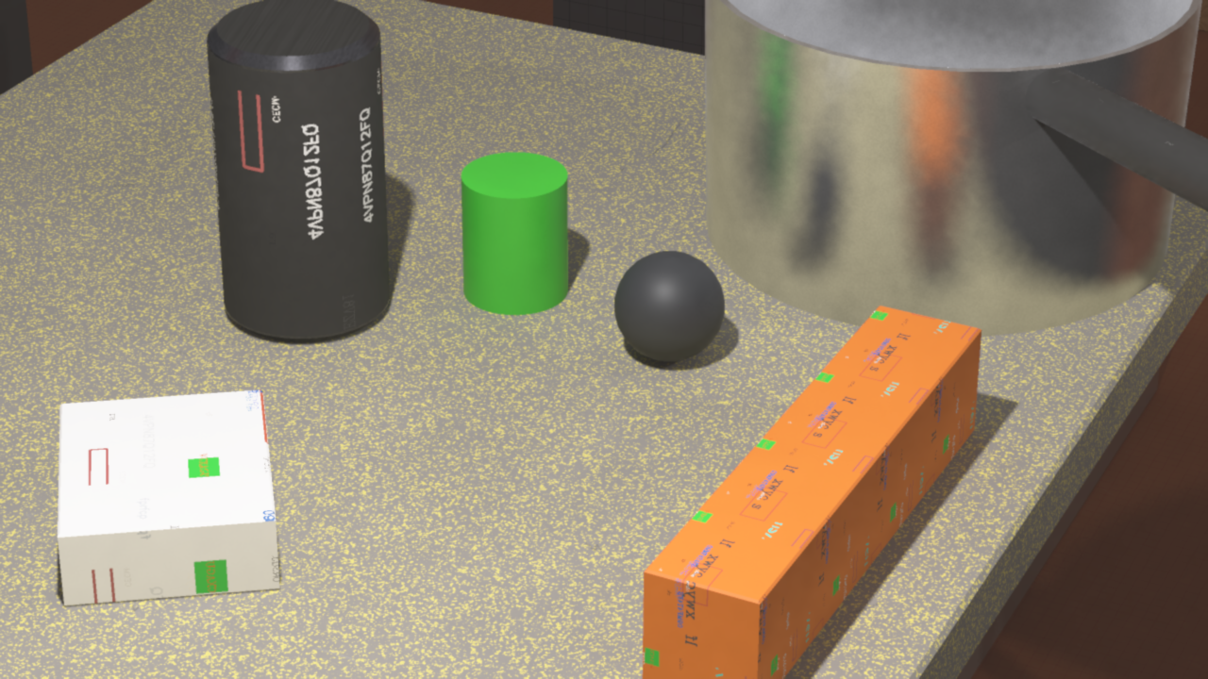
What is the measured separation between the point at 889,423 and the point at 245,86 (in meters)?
0.28

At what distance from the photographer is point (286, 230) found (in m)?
1.13

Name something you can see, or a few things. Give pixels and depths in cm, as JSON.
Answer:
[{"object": "ball", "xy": [669, 306], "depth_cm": 112.2}]

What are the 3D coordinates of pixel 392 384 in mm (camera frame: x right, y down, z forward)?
(-81, 17, 1132)

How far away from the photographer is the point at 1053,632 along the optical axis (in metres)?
2.63

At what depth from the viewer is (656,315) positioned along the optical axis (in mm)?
1123

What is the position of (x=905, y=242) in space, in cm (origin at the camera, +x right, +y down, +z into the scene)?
(11.7, -3.8, 114.9)

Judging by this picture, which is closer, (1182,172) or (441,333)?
(1182,172)

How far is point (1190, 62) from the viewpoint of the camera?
1178 millimetres

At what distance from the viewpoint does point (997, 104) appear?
111.6 centimetres

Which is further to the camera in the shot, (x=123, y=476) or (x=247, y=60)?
(x=247, y=60)

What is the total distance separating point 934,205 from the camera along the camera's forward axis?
3.736 ft

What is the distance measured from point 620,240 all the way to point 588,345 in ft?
0.30

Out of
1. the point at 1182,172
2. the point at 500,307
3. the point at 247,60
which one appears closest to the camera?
the point at 1182,172

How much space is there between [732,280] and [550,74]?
221 mm

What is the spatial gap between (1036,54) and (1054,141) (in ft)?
0.59

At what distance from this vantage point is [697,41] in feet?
10.66

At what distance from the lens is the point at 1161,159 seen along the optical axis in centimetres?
101.4
